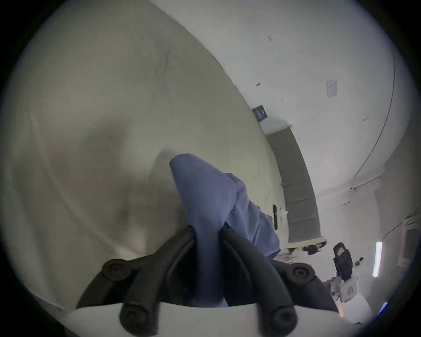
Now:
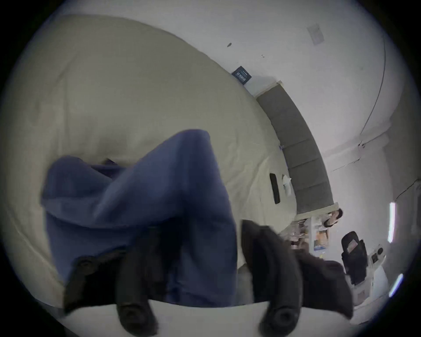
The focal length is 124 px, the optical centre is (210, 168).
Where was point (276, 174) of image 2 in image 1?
[277, 206]
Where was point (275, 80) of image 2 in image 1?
[286, 123]
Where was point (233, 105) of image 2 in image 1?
[255, 144]
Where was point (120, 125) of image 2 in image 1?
[206, 149]
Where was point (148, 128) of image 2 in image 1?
[219, 156]
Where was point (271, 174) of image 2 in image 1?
[273, 205]
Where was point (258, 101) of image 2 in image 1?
[268, 139]
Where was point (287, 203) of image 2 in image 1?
[282, 232]
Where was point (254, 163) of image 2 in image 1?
[264, 194]
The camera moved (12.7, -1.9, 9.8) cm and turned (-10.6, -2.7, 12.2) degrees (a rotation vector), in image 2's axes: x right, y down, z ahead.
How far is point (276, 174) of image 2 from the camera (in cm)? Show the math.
In image 1: (277, 206)
Lens distortion: too large to triangulate
Depth by eye: about 62.4 cm
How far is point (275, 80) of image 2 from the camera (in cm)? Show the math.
In image 1: (286, 123)
Lens distortion: too large to triangulate
Depth by eye: about 93.4 cm
